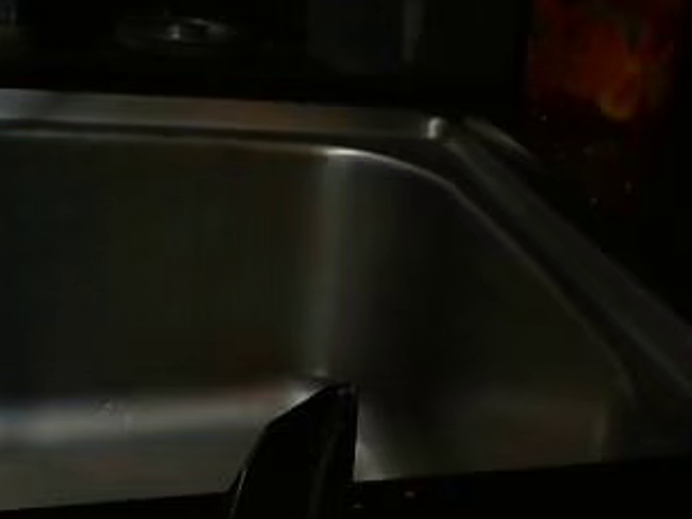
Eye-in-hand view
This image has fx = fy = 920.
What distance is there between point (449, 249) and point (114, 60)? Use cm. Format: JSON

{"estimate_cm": 22.9}

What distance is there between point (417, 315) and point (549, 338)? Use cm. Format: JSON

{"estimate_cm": 14.6}

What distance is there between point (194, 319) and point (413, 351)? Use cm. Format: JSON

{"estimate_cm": 14.0}

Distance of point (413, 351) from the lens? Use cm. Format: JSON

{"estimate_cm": 54.6}

